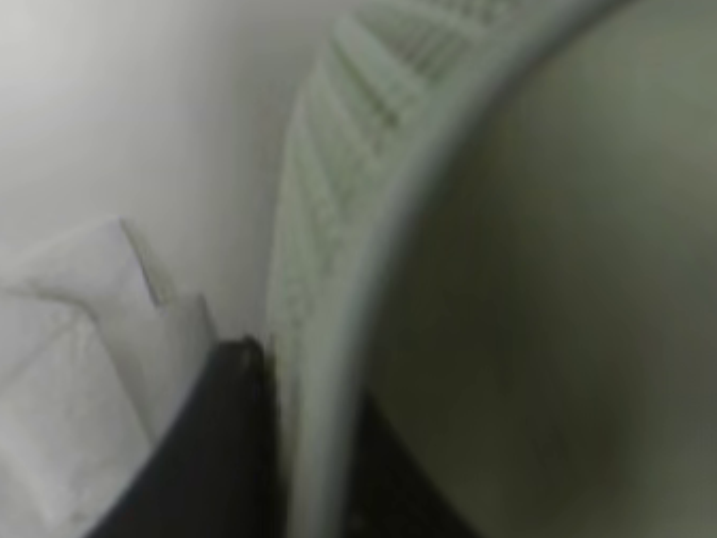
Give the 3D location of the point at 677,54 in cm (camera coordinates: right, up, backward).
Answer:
(4.8, 3.3, -16.1)

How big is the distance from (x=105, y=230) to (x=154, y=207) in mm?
10

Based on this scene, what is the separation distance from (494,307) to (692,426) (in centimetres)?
4.2

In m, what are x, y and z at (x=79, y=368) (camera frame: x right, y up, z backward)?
(-0.052, -0.019, -0.194)

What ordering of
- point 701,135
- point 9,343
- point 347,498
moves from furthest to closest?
point 9,343 > point 701,135 > point 347,498

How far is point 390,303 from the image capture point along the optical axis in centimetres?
16.1

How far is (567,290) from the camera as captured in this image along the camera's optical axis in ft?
0.56

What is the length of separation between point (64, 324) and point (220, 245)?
0.03m

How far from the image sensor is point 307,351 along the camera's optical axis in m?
0.12

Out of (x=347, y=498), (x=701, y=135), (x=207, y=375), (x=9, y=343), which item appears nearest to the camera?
(x=347, y=498)

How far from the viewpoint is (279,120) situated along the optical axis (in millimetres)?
192

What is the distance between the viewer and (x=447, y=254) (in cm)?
16.3

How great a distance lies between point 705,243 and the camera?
0.17 meters

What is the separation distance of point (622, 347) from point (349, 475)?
0.10 metres

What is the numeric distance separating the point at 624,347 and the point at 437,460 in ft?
0.12

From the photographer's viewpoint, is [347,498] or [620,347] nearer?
[347,498]

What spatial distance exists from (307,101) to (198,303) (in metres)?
0.04

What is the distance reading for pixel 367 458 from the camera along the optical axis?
9.4cm

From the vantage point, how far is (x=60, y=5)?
17.8 centimetres

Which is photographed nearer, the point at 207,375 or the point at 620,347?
the point at 207,375

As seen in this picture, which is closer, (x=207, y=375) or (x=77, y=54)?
(x=207, y=375)

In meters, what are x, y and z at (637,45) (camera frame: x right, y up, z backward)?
(0.042, 0.034, -0.159)

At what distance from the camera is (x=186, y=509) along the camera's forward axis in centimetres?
8.5
